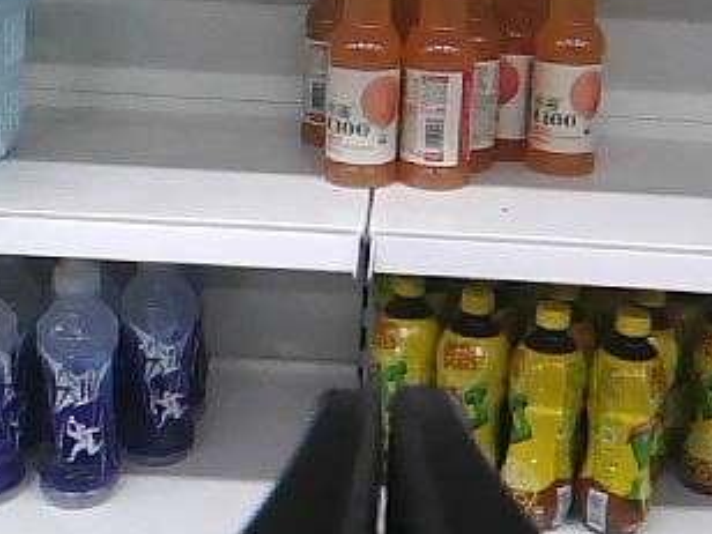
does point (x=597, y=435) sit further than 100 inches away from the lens No.
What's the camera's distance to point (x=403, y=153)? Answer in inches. It's about 39.1 inches away.
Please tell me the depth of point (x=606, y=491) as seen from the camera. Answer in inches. That's 40.3 inches.
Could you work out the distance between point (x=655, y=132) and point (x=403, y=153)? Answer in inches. Estimated: 13.5 inches.
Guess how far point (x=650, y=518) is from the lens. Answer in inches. Somewhere near 42.0 inches.
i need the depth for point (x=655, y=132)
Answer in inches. I'd say 47.1 inches.
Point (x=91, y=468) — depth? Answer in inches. 41.3 inches.
